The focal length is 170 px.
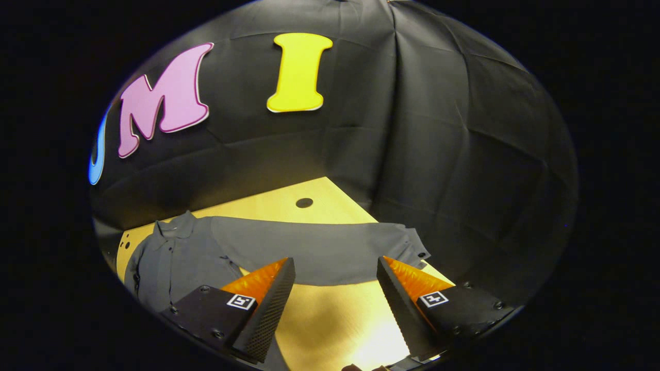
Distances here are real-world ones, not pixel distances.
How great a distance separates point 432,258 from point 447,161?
0.486 m

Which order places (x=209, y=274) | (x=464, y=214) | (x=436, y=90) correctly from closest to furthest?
(x=209, y=274), (x=436, y=90), (x=464, y=214)

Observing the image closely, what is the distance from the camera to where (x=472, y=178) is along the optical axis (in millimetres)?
434

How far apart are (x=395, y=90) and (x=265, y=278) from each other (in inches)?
26.70

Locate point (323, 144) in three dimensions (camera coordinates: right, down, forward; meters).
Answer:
(-0.027, -0.181, 0.555)

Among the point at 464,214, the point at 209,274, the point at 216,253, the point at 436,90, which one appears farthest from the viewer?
the point at 464,214

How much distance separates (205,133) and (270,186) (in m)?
0.310

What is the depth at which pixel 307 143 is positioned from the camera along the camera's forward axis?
1.712 ft

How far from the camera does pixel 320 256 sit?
0.307 meters

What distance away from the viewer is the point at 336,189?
1.826 feet

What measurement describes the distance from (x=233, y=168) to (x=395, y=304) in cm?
52.5

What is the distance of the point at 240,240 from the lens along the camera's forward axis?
34.9cm

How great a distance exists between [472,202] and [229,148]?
33.12 inches

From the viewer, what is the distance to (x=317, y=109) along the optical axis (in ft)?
1.497

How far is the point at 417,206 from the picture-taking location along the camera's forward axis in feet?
1.932

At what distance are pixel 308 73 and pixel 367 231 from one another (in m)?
0.508

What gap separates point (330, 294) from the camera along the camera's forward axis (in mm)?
225

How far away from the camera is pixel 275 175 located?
54.1cm

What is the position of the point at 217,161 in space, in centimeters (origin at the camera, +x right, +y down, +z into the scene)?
(-33.4, -9.5, 39.8)

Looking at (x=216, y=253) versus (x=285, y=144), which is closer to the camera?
(x=216, y=253)

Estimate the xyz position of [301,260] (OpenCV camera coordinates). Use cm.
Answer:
(-5.9, 16.1, 29.9)

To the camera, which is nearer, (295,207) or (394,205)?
(295,207)
